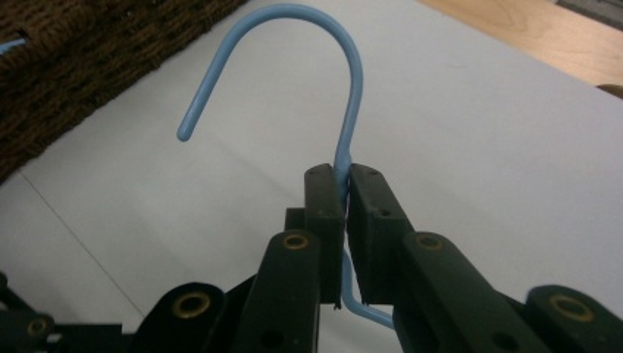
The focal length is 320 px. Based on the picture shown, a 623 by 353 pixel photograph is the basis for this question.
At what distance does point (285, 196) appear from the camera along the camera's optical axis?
19.5cm

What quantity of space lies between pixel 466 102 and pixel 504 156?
1.80 inches

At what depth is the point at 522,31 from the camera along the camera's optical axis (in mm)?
275

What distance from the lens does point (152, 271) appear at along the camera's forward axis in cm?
17.8

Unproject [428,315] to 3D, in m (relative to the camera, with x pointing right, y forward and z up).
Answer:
(0.021, 0.057, -0.025)

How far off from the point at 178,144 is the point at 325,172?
0.148 m

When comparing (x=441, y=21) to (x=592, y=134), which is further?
(x=441, y=21)

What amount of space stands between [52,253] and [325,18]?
20.0cm

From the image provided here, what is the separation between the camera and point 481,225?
18.5cm

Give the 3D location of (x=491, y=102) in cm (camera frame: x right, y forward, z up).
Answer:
(12.5, 22.0, 5.1)

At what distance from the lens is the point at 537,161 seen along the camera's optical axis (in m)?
0.201

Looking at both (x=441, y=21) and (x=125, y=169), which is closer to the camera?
(x=125, y=169)

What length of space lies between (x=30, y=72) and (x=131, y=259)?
0.122m

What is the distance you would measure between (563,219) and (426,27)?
0.167 meters

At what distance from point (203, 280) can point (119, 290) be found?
46mm

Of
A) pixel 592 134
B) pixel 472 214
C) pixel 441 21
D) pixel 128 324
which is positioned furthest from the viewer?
pixel 441 21

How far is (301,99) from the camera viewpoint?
0.738 ft

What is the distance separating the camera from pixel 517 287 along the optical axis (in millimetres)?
171

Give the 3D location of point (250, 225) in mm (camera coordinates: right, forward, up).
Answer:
(-35, 188, -29)

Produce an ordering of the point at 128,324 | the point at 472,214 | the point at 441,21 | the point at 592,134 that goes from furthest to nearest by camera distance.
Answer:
the point at 441,21 > the point at 592,134 > the point at 472,214 > the point at 128,324

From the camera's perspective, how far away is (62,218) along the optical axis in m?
0.192

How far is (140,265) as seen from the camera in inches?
7.08

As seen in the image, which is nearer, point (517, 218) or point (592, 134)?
point (517, 218)
